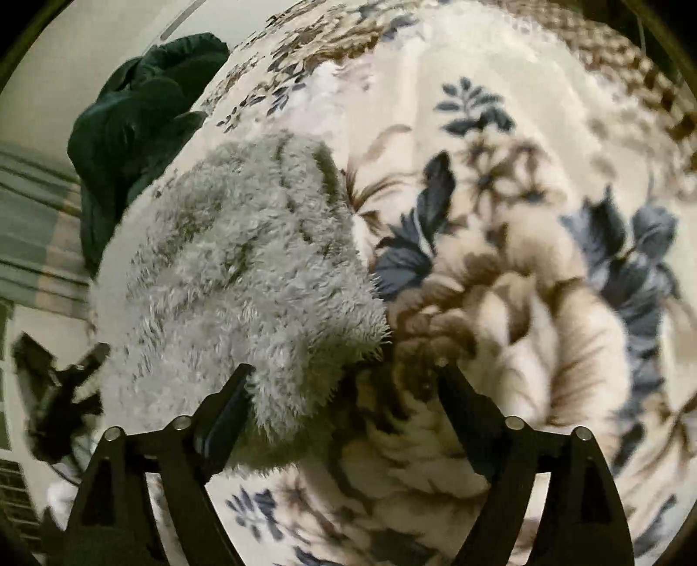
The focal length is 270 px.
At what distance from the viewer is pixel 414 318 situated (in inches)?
5.36

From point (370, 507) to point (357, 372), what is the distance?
0.273ft

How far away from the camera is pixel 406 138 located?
16.6cm

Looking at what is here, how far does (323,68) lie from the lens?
0.819 ft

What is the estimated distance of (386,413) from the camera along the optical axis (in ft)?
0.43

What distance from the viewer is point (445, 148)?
149mm

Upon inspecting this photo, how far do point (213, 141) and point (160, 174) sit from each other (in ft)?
0.88

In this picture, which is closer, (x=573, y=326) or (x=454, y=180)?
(x=573, y=326)

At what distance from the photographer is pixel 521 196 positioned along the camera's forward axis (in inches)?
4.67

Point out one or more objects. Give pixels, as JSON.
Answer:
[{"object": "pants", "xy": [245, 279]}]

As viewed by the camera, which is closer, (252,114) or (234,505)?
(234,505)

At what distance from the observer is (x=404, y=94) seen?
17.6cm

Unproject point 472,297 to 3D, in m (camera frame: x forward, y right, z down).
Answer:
(0.123, 0.062, 0.001)

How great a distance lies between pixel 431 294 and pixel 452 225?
0.04 meters

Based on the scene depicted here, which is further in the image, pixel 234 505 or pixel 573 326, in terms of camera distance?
pixel 234 505

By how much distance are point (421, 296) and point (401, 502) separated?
4.52 inches

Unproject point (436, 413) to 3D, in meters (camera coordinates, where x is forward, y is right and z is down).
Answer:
(0.117, 0.043, 0.058)

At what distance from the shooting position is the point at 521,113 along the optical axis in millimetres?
123
